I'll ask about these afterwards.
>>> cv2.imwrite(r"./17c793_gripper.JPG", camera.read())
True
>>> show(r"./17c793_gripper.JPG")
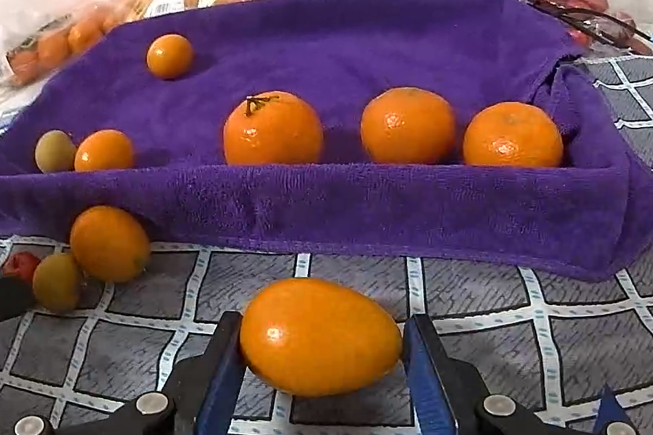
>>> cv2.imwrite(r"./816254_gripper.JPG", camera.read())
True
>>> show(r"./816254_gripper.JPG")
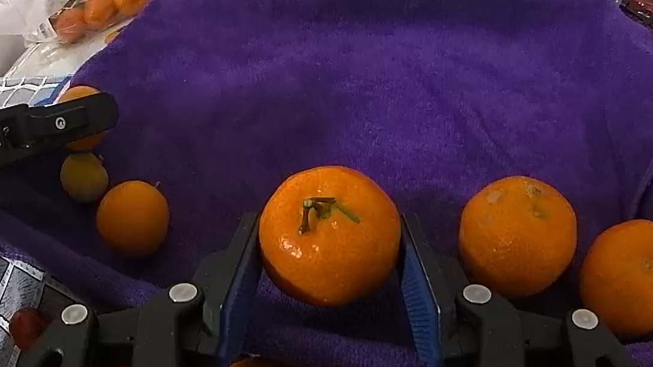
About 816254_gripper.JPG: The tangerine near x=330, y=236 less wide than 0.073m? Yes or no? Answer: yes
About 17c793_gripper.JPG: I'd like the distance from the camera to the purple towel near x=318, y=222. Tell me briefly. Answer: Maybe 0.154m.
